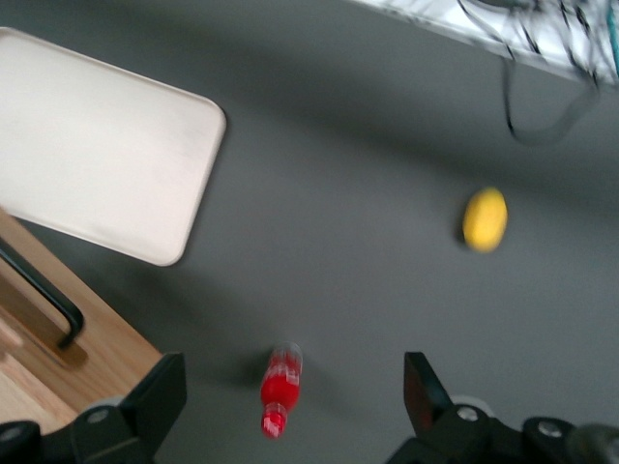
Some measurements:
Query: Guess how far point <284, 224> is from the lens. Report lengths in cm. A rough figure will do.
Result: ~59 cm
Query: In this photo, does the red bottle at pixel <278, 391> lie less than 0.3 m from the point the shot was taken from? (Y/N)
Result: N
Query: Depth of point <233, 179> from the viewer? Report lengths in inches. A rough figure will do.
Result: ~23 in
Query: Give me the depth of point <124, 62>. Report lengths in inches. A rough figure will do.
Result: ~22 in
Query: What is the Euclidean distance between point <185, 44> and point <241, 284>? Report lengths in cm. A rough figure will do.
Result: ~38 cm
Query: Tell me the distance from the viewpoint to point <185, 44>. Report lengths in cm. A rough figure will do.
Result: ~57 cm
